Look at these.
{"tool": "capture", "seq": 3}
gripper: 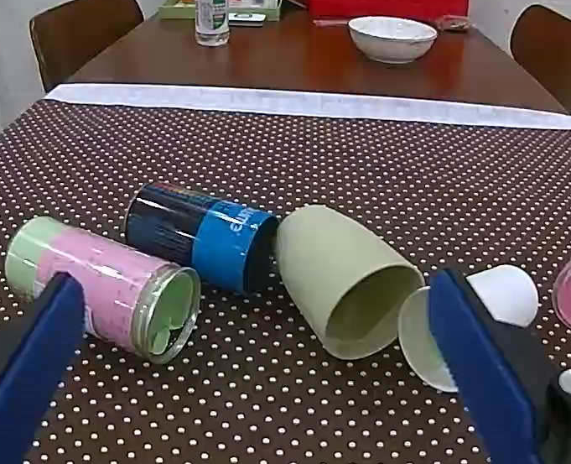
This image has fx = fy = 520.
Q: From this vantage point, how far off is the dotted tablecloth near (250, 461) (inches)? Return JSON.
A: {"value_in": 11.3}
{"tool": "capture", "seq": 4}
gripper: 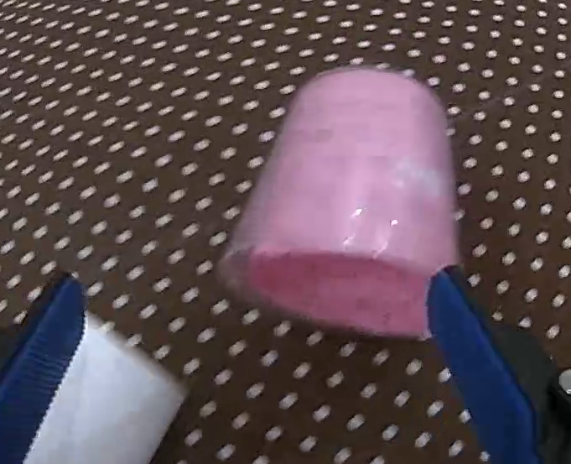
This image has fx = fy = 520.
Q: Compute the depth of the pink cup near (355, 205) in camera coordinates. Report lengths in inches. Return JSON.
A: {"value_in": 5.2}
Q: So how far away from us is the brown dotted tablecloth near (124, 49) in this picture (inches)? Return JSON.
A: {"value_in": 9.3}
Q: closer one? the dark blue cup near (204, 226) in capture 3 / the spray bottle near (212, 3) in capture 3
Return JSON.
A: {"value": "dark blue cup"}
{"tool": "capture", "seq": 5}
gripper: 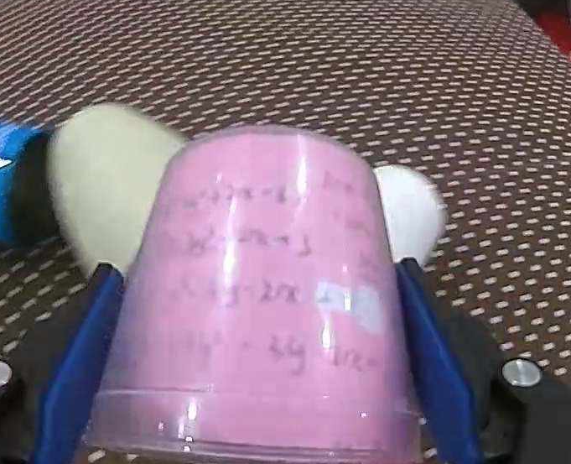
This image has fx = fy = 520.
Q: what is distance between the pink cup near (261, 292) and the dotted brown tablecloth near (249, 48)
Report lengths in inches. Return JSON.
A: {"value_in": 13.7}
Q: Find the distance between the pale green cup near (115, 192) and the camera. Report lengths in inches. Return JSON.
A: {"value_in": 8.1}
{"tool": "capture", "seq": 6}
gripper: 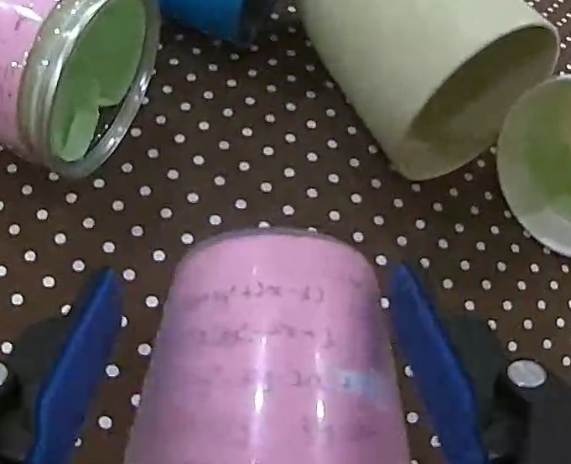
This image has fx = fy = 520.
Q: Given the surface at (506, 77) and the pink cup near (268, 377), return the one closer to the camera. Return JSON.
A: {"value": "pink cup near (268, 377)"}
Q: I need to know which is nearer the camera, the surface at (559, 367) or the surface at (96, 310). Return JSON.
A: {"value": "surface at (96, 310)"}
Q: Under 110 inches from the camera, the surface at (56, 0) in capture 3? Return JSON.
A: {"value": true}
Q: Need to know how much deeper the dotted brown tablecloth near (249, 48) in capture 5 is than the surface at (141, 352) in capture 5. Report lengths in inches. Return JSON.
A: {"value_in": 12.1}
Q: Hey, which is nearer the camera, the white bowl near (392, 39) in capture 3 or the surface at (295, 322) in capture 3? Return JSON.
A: {"value": "surface at (295, 322) in capture 3"}
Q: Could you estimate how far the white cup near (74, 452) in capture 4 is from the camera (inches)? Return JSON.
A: {"value_in": 4.6}
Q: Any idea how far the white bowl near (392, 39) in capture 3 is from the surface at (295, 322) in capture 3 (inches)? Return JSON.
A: {"value_in": 24.9}
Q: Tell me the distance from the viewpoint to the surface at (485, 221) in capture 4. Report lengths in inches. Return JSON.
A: {"value_in": 7.5}
